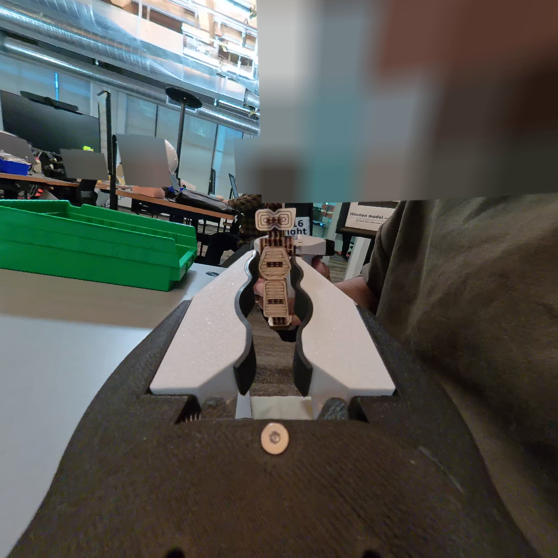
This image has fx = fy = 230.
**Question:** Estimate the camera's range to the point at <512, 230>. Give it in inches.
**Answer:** 7.0 inches

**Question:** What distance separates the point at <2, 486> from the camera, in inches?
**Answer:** 5.3 inches

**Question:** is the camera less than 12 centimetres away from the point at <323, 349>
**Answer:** Yes

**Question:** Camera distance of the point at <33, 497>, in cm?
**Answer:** 13.4 centimetres

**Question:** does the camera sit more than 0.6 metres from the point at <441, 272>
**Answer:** No

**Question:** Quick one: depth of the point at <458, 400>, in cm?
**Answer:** 18.8 centimetres

